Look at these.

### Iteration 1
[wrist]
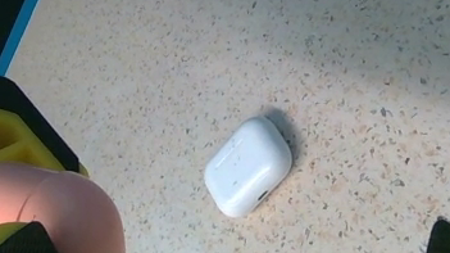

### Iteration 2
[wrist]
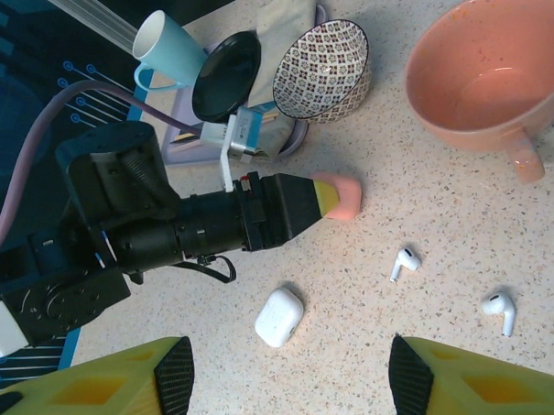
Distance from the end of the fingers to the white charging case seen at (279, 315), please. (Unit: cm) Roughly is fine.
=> 29 centimeters
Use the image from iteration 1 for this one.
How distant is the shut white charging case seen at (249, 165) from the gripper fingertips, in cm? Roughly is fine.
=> 21 centimeters
